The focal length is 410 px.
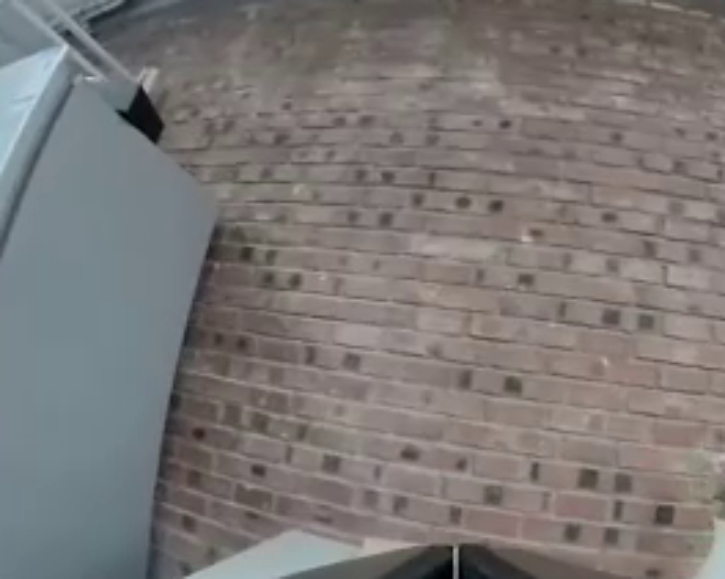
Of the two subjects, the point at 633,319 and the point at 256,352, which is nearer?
the point at 633,319

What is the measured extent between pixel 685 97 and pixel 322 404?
133.4 centimetres

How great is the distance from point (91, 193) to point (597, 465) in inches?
46.31

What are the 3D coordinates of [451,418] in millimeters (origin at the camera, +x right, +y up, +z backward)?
(191, -284, -865)

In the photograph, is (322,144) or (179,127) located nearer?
(322,144)

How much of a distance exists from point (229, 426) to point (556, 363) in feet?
2.666

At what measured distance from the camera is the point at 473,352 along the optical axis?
898 mm

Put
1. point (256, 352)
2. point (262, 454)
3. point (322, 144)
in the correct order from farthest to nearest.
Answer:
point (322, 144) > point (256, 352) > point (262, 454)

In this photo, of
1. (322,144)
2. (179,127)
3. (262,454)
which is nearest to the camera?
(262,454)

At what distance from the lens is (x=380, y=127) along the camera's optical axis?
1.188m

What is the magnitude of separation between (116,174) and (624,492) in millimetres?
1265

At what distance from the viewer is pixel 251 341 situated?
1081 mm

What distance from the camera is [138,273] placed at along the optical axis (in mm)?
923

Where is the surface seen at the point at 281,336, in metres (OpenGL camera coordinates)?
(-0.206, -0.115, -1.058)

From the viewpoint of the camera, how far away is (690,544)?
61.0 centimetres

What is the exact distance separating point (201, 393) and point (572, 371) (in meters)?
0.930

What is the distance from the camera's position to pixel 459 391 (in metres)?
0.879

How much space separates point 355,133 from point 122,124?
61.8 centimetres

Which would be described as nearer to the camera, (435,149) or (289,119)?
(435,149)

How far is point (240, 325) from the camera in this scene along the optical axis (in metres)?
1.107

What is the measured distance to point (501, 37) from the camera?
3.927ft

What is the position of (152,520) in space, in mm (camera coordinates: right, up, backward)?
(-601, -605, -1014)

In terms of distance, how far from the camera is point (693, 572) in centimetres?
58.6
